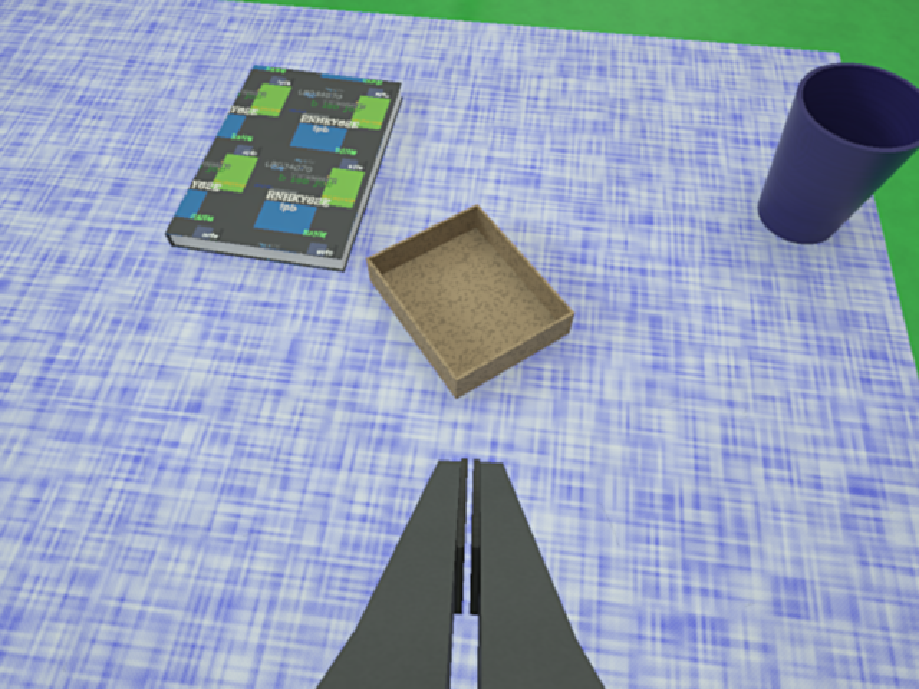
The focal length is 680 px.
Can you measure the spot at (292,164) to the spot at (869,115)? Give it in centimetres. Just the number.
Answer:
39.0
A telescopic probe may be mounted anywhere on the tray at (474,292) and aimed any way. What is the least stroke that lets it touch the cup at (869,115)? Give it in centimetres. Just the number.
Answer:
16.7
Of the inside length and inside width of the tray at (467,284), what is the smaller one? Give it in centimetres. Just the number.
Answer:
8.3
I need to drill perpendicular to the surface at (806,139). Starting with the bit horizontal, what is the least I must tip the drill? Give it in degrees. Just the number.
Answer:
7
